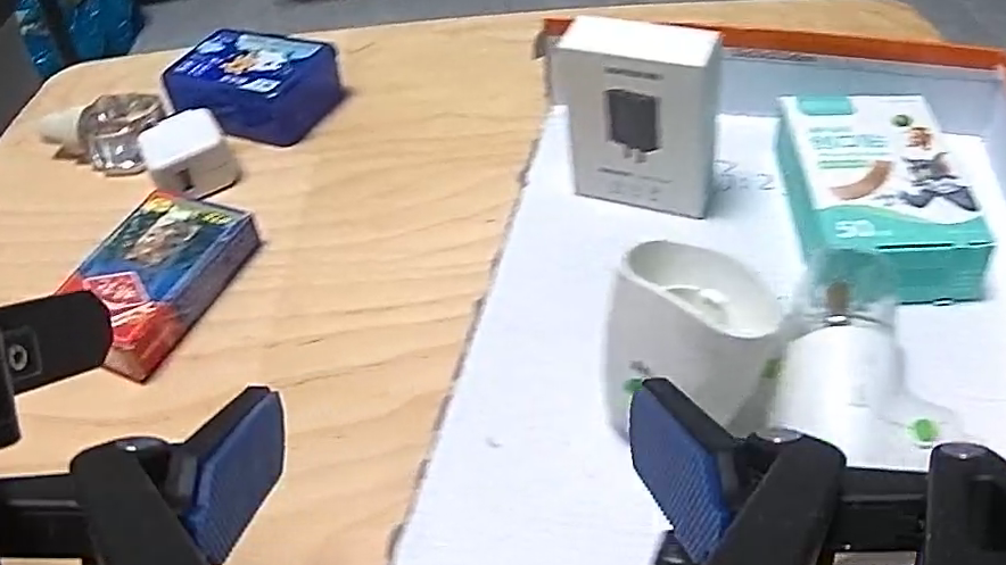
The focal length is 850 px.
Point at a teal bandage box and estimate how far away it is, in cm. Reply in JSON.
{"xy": [871, 172], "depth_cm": 30.7}
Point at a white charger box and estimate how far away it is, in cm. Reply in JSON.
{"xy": [636, 84], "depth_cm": 31.6}
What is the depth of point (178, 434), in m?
0.293
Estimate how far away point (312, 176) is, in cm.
41.1
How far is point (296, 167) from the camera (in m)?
0.418
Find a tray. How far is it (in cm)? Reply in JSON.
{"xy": [536, 525], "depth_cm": 25.2}
